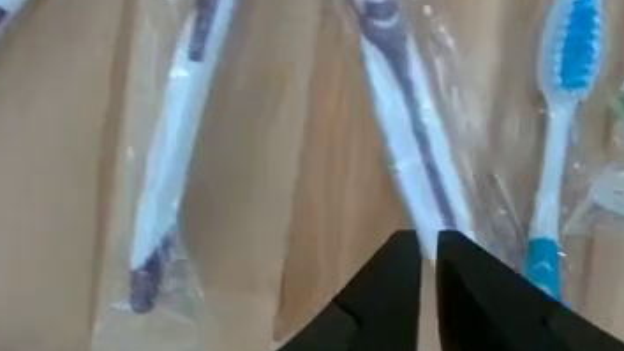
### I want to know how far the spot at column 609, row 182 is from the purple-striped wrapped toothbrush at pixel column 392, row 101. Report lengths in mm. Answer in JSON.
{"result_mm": 60}

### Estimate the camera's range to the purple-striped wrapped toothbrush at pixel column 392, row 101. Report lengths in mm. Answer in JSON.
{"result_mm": 139}

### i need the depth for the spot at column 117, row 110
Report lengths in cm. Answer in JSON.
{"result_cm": 14.2}

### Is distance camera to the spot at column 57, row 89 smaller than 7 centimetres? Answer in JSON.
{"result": false}

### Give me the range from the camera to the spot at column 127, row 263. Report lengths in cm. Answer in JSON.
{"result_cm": 14.5}

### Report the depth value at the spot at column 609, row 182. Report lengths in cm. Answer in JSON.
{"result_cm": 14.0}

